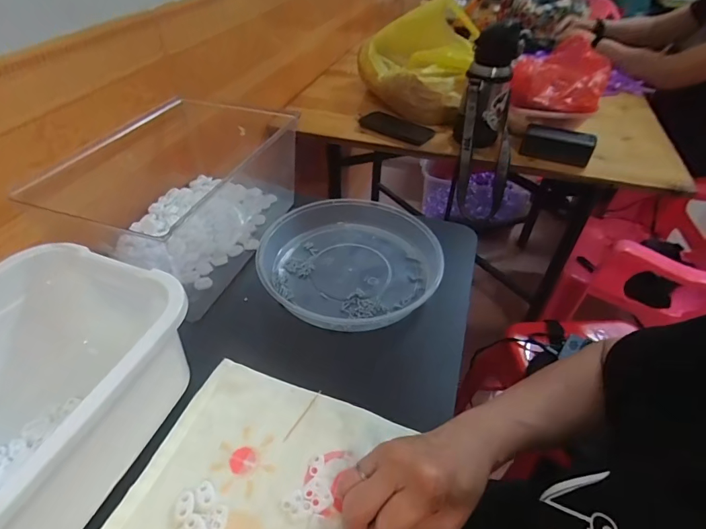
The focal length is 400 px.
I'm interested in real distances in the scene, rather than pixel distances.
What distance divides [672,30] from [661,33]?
0.039 m

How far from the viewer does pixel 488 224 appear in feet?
5.774

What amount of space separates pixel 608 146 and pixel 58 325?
1.021m

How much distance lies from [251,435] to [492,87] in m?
0.728

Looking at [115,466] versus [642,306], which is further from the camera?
[642,306]

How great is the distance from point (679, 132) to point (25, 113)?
1617 millimetres

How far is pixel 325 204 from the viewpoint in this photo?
0.604 m

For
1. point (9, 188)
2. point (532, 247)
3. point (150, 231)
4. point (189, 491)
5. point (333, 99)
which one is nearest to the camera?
point (189, 491)

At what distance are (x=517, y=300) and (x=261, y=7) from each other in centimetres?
131.0

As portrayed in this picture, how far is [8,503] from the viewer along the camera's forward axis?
0.771 feet

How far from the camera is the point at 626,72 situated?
1.129 metres

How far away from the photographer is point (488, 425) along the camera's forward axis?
35.1cm

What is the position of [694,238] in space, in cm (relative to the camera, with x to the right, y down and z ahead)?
(149.2, -11.5, 176.3)

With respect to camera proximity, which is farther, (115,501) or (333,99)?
(333,99)

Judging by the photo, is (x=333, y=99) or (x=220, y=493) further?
(x=333, y=99)

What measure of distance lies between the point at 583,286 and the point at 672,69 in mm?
666

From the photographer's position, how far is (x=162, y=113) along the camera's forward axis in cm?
58.3

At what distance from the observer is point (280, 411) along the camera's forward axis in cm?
39.2

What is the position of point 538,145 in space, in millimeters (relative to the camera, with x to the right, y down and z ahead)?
(374, -240, 809)

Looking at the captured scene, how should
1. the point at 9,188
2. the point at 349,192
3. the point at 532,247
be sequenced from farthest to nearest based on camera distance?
the point at 532,247
the point at 349,192
the point at 9,188

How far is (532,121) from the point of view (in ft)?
2.762

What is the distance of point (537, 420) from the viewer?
362 millimetres

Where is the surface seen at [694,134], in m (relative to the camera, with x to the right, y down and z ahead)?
(1.060, -0.404, 1.253)
